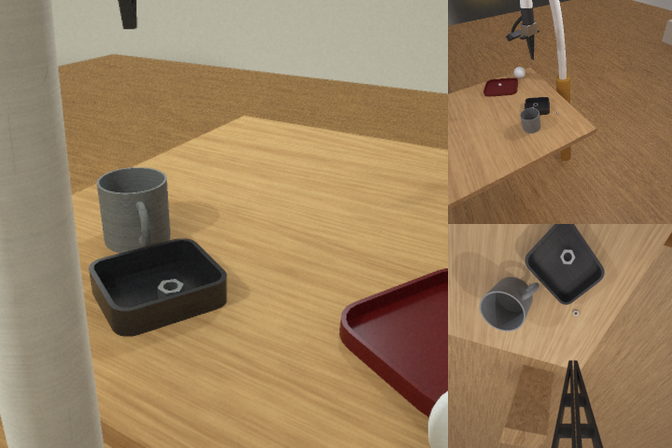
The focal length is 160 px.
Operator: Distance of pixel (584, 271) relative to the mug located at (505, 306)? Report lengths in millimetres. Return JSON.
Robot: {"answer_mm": 205}
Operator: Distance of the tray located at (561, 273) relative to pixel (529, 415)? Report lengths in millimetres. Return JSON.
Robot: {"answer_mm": 1252}
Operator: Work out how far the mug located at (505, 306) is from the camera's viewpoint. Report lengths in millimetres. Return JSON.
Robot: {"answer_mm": 405}
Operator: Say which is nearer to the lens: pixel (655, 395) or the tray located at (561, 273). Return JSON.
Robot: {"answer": "tray located at (561, 273)"}
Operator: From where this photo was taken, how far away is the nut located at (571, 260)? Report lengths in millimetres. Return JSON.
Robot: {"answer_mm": 323}
